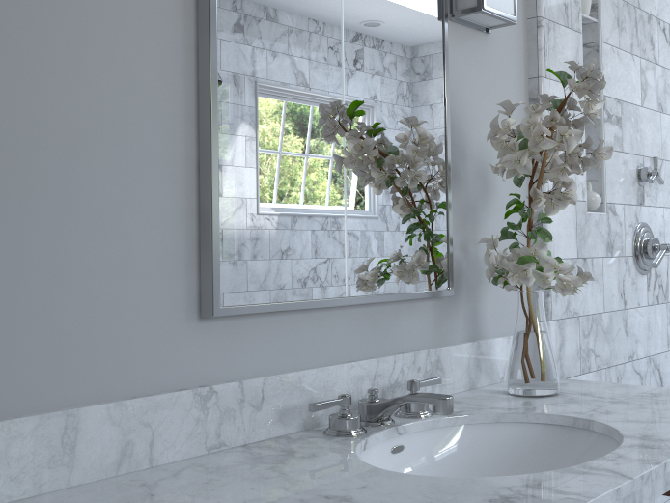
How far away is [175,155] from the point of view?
55.4 inches

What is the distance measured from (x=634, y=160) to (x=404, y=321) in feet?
12.9

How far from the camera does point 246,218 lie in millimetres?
1484

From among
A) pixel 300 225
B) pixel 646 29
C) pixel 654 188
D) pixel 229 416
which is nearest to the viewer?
pixel 229 416

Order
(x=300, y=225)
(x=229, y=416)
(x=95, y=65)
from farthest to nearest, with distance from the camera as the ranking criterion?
1. (x=300, y=225)
2. (x=229, y=416)
3. (x=95, y=65)

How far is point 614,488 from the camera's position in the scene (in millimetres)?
1149

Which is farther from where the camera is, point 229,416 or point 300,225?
point 300,225

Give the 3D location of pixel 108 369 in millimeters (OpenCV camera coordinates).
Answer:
(-338, 176, 1315)

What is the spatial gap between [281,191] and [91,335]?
0.43 metres

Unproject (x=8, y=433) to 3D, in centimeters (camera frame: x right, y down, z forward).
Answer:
(-43, 24, 118)

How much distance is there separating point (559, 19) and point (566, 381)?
13.8 feet

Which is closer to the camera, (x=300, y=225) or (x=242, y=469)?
(x=242, y=469)

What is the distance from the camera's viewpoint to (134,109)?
1.35m

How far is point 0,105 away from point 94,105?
0.14 m

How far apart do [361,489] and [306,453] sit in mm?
242

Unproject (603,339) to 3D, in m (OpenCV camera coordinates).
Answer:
(1.53, 0.50, 4.80)

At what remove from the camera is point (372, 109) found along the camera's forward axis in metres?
1.74

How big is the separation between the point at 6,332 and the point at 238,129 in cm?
51

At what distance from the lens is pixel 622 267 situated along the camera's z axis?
4987 mm

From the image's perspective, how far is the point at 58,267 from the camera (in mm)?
1256

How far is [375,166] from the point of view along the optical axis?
68.5 inches

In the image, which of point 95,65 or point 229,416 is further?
point 229,416

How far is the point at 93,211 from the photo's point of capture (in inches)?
51.1
